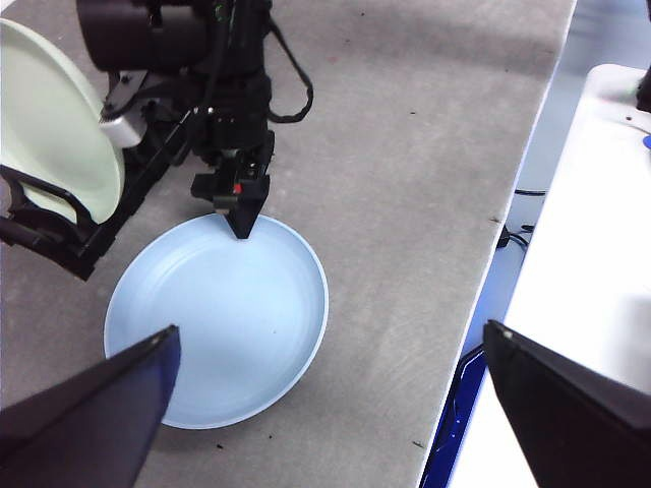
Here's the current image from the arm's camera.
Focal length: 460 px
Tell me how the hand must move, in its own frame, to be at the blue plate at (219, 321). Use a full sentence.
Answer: Using the gripper's own axes, the move from the fingertips to the blue plate at (219, 321) is 0.105 m left, 0.143 m down and 0.258 m forward.
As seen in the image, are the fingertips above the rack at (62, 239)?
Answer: No.
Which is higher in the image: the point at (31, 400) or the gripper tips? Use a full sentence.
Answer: The gripper tips are higher in the image.
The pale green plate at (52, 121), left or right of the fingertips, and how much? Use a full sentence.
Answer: The sideways correction needed to align the end effector with the pale green plate at (52, 121) is 0.264 m left.
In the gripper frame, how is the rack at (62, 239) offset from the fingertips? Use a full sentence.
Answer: Measured from the fingertips in the gripper's own frame, the rack at (62, 239) lies 0.271 m left, 0.086 m down and 0.322 m forward.
